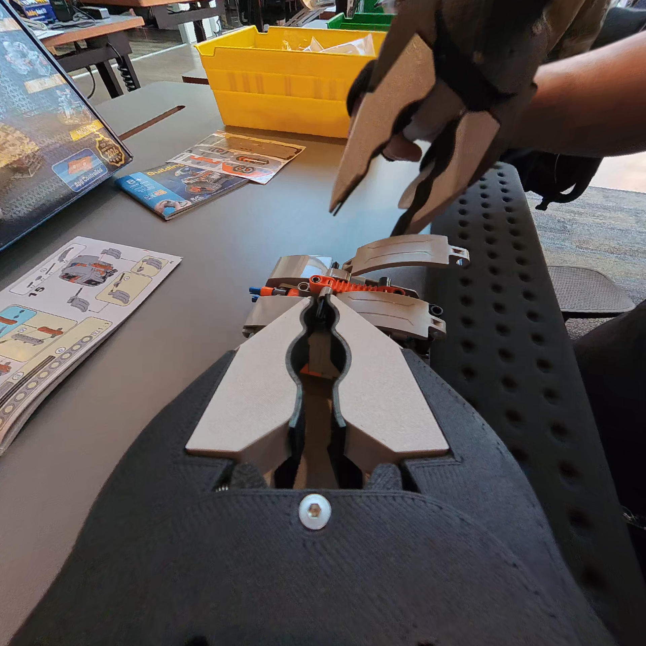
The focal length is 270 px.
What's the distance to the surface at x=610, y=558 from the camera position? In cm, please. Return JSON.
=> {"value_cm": 11.9}
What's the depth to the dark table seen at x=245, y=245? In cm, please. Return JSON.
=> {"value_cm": 28.3}
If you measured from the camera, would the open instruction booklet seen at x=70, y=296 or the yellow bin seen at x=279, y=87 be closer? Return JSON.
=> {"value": "open instruction booklet"}
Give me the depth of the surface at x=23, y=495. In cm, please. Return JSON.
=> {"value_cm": 14.8}
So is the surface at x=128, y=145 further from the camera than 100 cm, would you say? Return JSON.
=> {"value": false}
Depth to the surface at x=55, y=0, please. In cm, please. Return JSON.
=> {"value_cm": 138.3}
